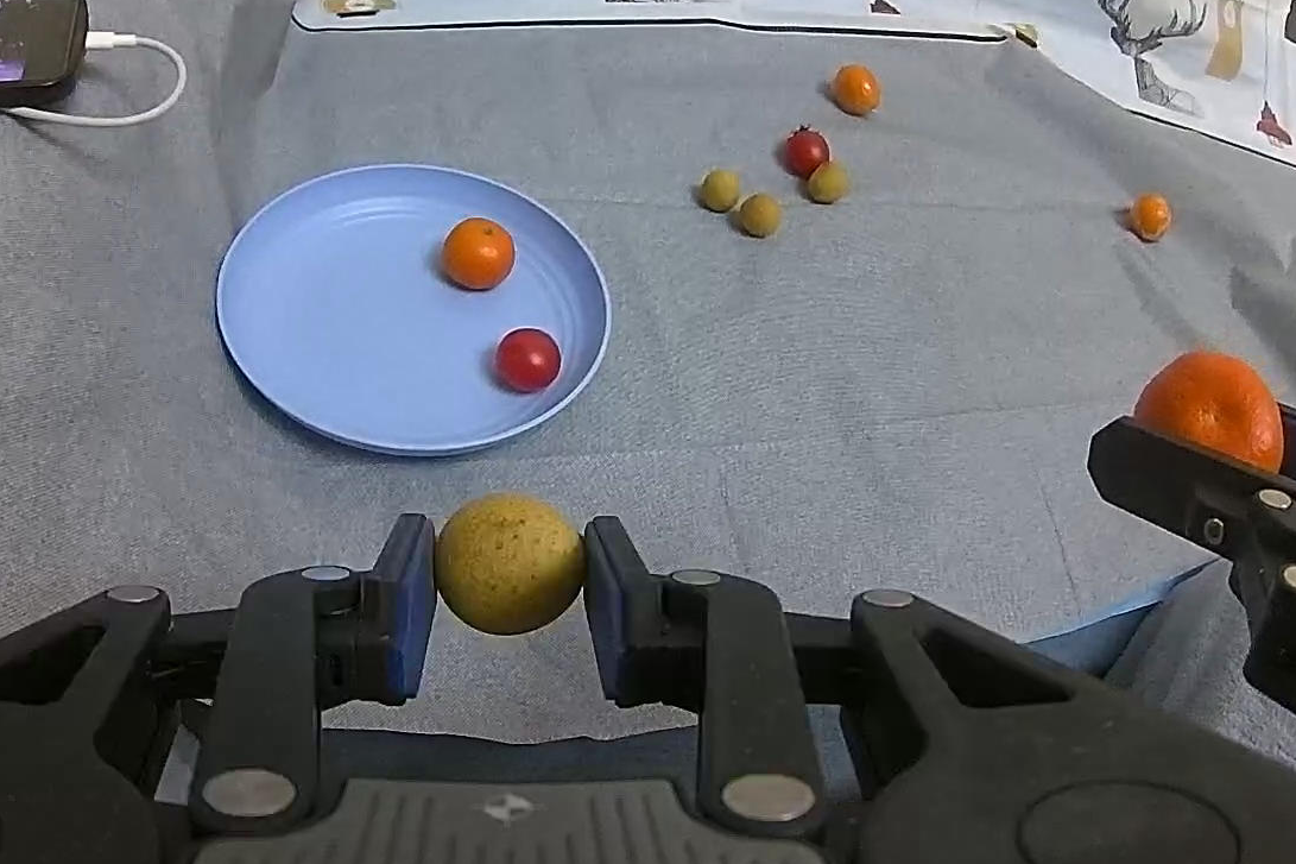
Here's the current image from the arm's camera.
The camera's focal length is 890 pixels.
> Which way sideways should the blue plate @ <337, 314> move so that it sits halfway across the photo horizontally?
right
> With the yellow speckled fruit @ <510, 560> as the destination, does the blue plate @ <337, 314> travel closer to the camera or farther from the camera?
closer
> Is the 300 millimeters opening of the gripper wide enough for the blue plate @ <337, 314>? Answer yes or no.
yes
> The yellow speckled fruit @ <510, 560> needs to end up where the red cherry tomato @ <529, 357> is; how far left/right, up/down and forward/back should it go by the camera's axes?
right 7 millimeters, up 21 millimeters, forward 288 millimeters
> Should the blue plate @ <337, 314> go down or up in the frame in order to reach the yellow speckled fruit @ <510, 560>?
down
